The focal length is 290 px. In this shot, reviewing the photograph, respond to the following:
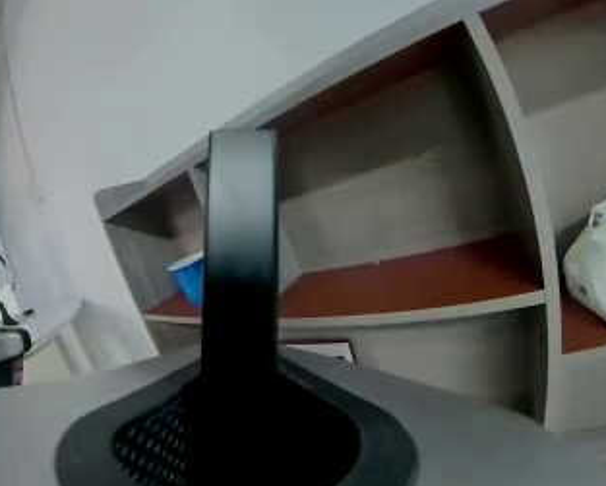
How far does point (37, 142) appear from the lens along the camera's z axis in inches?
36.25

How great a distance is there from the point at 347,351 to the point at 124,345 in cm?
102.1

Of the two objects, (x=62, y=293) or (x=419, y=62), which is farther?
(x=62, y=293)

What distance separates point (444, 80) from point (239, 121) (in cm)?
28.4

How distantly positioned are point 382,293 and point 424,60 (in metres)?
0.238

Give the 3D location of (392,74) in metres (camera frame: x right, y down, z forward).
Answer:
(0.092, -0.161, 0.258)

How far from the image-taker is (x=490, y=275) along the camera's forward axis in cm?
25.7

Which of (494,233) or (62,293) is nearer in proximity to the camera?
(494,233)

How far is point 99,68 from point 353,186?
695 mm

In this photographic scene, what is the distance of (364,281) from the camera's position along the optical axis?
14.13 inches

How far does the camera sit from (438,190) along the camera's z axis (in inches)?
13.29

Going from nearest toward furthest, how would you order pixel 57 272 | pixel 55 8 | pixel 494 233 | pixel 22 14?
pixel 494 233
pixel 55 8
pixel 22 14
pixel 57 272

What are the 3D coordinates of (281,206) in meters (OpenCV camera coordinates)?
(-0.032, -0.057, 0.448)

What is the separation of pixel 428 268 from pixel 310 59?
29.2cm

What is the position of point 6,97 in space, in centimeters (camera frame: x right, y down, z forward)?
(-177.3, -85.0, 108.1)

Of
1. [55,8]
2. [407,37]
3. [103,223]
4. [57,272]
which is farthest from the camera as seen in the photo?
[57,272]

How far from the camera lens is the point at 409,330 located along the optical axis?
1.375 feet

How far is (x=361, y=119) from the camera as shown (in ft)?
1.135

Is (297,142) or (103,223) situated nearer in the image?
(297,142)

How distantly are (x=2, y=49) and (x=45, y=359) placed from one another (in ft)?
6.068

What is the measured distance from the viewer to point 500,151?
0.275 metres

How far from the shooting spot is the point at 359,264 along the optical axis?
1.376 ft

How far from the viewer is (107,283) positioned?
922mm
